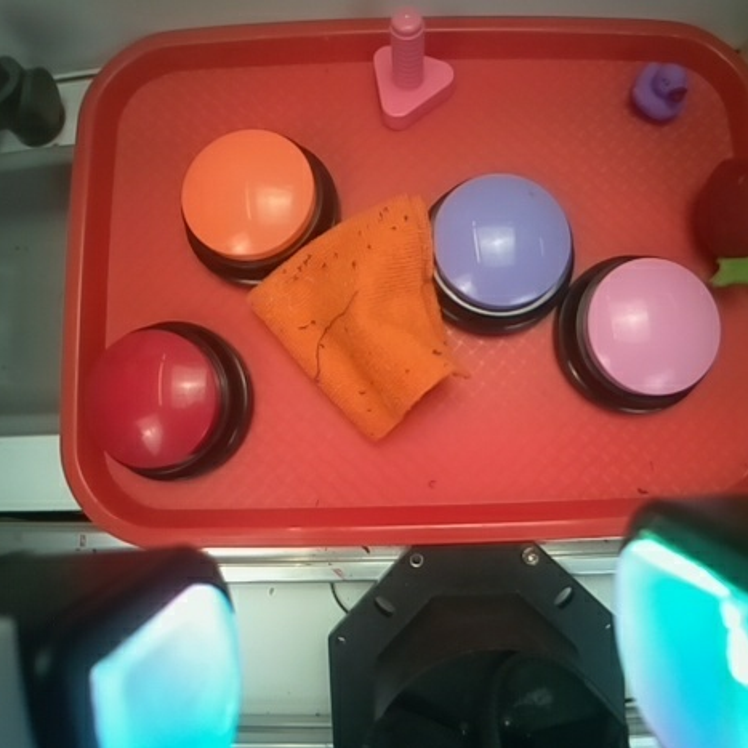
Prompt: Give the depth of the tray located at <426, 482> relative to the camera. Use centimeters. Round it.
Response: 28cm

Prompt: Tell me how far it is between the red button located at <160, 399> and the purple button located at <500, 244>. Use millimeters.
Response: 176mm

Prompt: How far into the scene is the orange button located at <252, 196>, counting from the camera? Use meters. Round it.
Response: 0.25m

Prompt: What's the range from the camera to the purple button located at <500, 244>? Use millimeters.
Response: 258mm

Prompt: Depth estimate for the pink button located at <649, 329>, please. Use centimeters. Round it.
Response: 26cm

